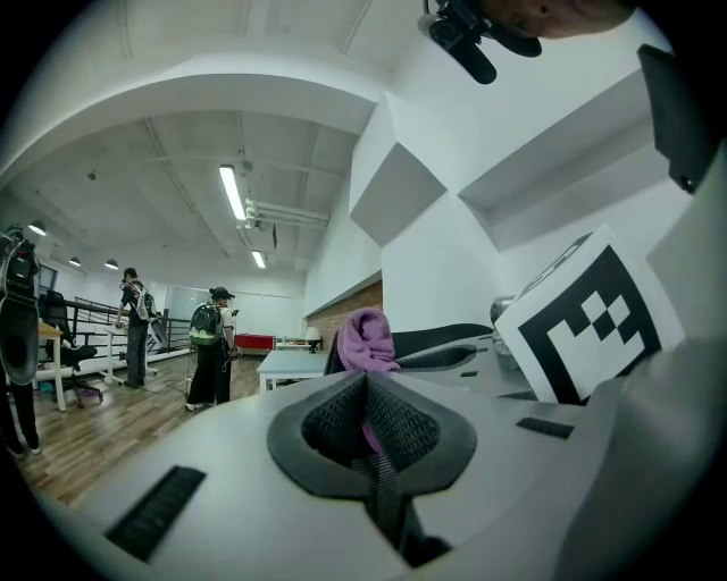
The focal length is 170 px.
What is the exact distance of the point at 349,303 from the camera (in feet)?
5.92

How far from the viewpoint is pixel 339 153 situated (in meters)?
1.83

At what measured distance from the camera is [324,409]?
7.0 cm

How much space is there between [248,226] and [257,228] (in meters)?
0.21

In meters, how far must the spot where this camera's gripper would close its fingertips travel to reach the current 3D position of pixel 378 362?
0.04

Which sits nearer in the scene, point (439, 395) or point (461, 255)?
point (439, 395)

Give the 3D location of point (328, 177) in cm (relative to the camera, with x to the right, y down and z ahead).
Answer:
(-48.7, -164.0, 218.8)

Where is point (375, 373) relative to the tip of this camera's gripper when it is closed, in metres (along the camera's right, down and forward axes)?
(0.000, -0.001, -0.007)

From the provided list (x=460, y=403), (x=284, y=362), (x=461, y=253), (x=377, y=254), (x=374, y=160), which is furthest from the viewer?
(x=284, y=362)

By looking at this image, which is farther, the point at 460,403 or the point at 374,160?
the point at 374,160

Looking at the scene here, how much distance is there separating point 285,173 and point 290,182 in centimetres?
17.4

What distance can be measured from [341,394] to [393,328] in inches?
23.89

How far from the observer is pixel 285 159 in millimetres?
1876

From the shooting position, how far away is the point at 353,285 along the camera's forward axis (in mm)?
1334

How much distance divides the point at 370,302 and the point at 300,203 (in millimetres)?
2387

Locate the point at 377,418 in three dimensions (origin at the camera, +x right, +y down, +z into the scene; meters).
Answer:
(0.009, 0.077, 0.090)

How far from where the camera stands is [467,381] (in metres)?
0.08

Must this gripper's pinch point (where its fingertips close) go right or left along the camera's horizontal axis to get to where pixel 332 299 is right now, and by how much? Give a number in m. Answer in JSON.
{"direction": "left", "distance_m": 0.355}

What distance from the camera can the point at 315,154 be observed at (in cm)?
183.1

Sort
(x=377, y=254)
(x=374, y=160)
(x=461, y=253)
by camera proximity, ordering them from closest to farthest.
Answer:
(x=461, y=253), (x=374, y=160), (x=377, y=254)

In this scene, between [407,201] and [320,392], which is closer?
[320,392]

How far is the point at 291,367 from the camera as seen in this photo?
1503mm

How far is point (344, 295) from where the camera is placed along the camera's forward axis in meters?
1.71

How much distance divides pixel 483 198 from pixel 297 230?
11.561 ft

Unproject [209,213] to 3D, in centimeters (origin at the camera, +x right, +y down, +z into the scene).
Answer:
(-313.8, -158.8, 265.1)

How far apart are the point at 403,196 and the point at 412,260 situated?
22.8 centimetres

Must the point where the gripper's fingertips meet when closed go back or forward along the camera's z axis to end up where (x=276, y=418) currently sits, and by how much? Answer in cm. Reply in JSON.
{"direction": "back", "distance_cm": 5.4}
